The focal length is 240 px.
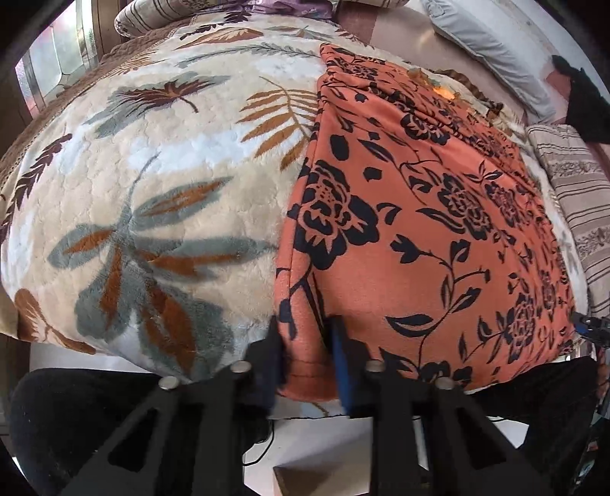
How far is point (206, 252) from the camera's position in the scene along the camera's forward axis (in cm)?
11.3

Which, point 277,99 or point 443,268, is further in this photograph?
point 277,99

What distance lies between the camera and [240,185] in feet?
0.424

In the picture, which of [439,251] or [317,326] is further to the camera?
[439,251]

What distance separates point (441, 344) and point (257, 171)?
16.1 centimetres

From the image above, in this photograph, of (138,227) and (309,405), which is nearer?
(138,227)

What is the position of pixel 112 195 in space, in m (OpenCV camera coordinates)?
(-0.127, -0.044, 0.112)

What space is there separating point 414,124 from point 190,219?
0.225 metres

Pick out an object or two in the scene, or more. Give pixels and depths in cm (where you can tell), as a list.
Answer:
- striped bolster [580,214]
- orange garment [419,214]: 14.9 cm
- plush cream blanket [153,183]: 12.1 cm
- grey pillow [492,50]

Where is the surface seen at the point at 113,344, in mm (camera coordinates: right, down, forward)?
(-113, 49, 97)

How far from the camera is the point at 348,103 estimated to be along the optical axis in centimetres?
19.4

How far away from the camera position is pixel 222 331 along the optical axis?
10.8 centimetres

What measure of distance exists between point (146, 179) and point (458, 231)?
0.750ft

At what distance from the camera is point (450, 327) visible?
129 millimetres

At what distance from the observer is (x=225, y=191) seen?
126 mm

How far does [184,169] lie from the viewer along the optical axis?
0.419 feet

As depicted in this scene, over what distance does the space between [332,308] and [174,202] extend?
0.350 feet

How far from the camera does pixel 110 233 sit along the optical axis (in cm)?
10.5
